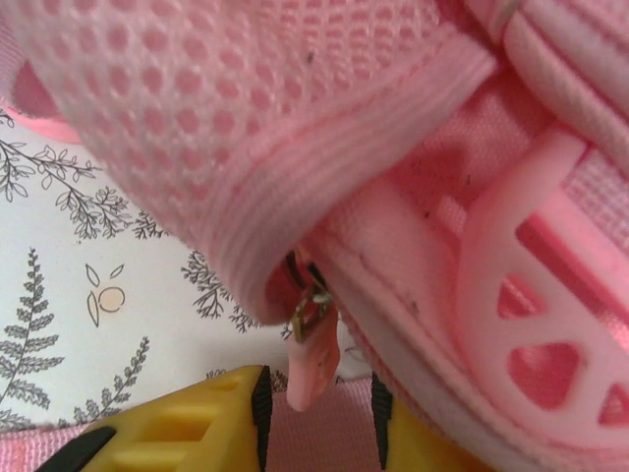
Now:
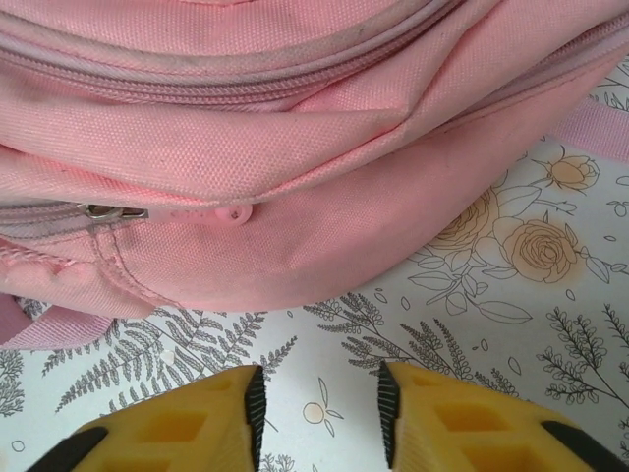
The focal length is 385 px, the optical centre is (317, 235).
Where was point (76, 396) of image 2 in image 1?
out of view
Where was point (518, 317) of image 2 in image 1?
hidden
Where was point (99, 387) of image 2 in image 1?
out of view
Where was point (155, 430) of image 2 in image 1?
on the gripper
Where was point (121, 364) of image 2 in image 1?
out of view
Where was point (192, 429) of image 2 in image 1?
on the gripper
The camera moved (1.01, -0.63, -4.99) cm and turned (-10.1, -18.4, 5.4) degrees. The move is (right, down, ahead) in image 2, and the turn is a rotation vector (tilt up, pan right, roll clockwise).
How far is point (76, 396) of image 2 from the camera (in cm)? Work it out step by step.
In image 1: out of view, so can't triangulate
Depth ≈ 16.7 cm
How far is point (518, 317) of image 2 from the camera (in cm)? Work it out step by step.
In image 1: hidden, so can't triangulate
Depth ≈ 15.4 cm
